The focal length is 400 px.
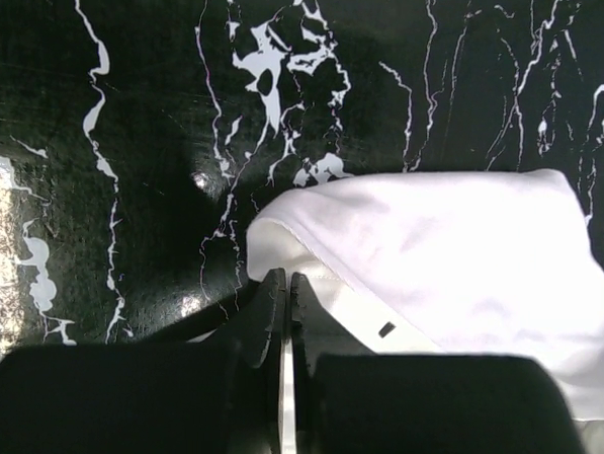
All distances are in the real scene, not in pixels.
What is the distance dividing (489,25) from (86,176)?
0.629 feet

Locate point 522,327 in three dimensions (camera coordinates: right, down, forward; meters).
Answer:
(0.129, 0.059, 0.230)

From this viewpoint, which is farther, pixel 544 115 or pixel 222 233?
pixel 544 115

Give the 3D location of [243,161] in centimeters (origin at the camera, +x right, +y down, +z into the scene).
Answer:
(-2.4, -2.6, 16.0)

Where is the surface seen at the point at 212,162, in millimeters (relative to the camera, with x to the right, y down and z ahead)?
(-35, -25, 155)

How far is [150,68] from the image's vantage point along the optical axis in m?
0.139

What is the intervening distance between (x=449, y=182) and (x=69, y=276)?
0.165 metres

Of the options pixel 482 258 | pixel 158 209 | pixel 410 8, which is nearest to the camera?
pixel 158 209

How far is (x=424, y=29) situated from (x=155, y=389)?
188mm

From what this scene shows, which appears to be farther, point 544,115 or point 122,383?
point 544,115

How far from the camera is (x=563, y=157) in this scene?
0.233m

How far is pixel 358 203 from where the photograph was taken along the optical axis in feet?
0.545

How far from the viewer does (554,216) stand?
0.212 metres

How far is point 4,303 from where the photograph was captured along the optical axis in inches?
5.39

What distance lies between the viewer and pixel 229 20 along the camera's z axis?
0.146 m

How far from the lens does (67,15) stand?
0.126 metres

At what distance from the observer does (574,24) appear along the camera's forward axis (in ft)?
0.696

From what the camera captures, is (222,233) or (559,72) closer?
(222,233)

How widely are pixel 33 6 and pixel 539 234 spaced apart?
0.798ft

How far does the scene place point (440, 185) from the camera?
0.183 metres

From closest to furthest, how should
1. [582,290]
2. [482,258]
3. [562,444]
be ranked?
[562,444] < [482,258] < [582,290]

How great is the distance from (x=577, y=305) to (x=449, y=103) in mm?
161

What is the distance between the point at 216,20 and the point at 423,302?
15.0cm
